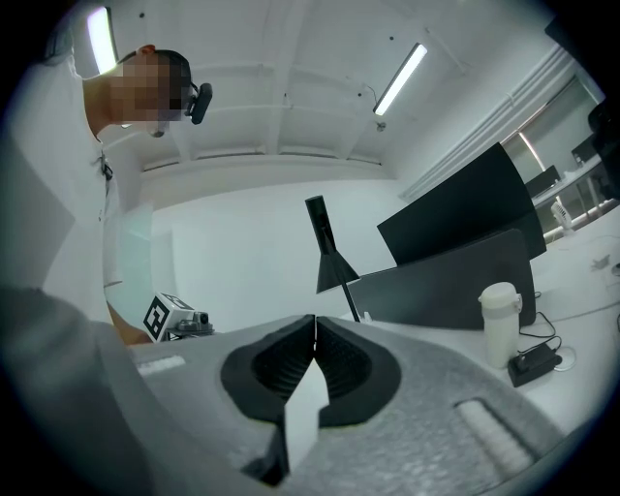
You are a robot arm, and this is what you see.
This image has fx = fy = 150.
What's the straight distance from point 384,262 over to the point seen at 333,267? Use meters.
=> 2.02
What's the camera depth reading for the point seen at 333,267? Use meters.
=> 0.38
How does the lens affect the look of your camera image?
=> It gives a wide fisheye view, with curved distortion and dark corners.
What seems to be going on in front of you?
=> Gripping a thin white object
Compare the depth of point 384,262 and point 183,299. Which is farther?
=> point 384,262
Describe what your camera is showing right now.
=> A gripper with dark ribbed jaws is in the foreground of a white room, with a person wearing a head-mounted device on the left and dark panels, a white bottle and a small black box on the right.
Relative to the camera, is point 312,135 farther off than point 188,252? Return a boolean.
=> True
